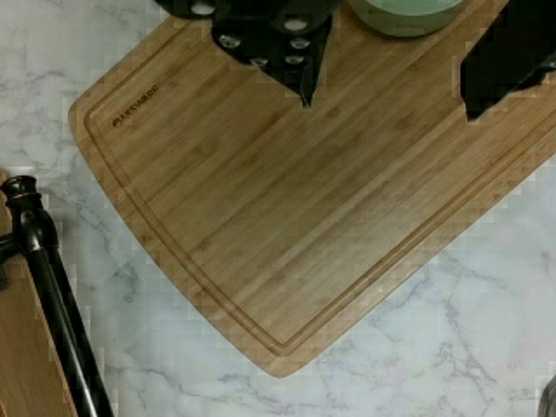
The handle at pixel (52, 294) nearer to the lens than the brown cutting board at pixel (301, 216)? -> Yes.
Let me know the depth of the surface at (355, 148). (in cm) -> Roughly 43.6 cm.
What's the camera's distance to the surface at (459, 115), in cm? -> Roughly 43.0 cm.
